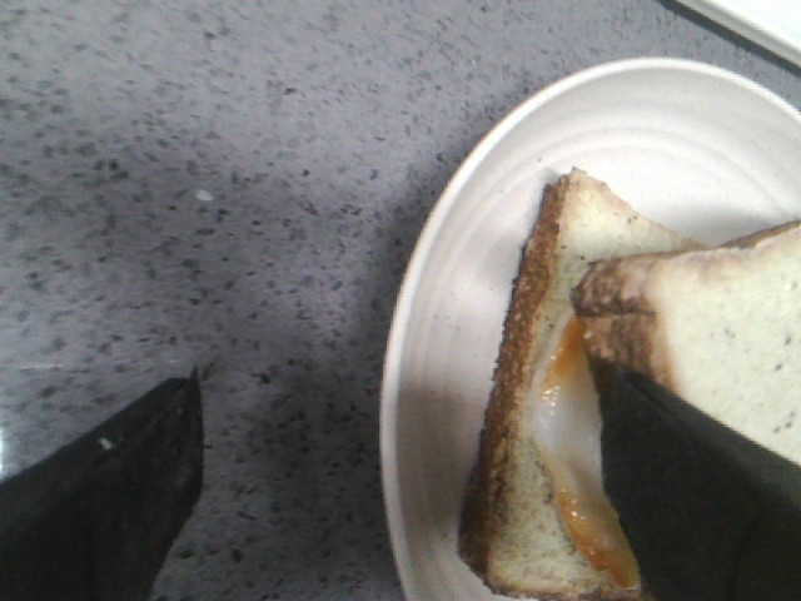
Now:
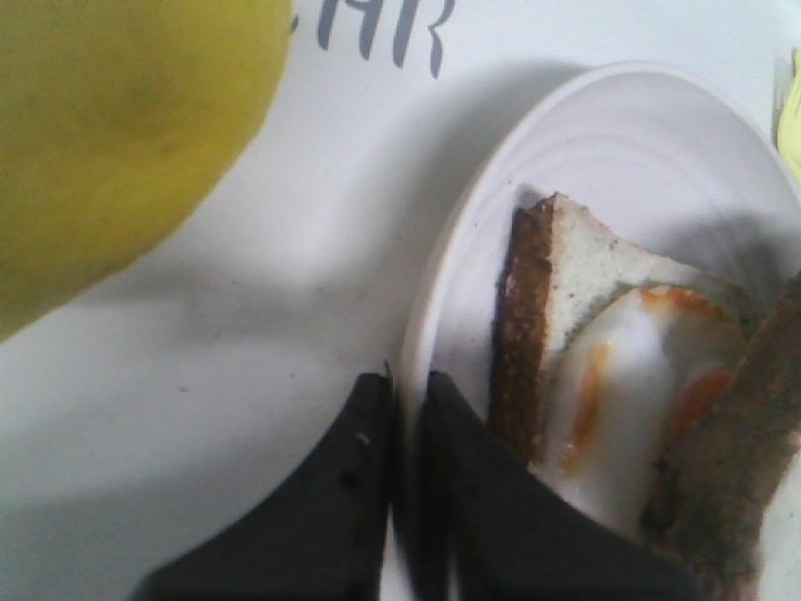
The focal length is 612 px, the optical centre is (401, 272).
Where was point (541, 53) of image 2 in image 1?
out of view
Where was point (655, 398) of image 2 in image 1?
out of view
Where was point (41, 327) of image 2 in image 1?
out of view
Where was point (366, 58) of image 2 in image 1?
out of view
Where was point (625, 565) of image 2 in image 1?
on the gripper
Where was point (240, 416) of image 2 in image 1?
out of view
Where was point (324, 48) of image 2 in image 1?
out of view
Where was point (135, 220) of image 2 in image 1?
out of view
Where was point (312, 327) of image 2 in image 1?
out of view
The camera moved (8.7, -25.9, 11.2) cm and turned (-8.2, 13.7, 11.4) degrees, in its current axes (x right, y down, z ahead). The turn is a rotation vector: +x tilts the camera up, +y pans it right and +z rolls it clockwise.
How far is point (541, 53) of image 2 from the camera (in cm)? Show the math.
In image 1: out of view, so can't triangulate
Depth by eye ~ 19.4 cm
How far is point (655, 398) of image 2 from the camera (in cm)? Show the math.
In image 1: out of view, so can't triangulate
Depth by eye ~ 16.4 cm
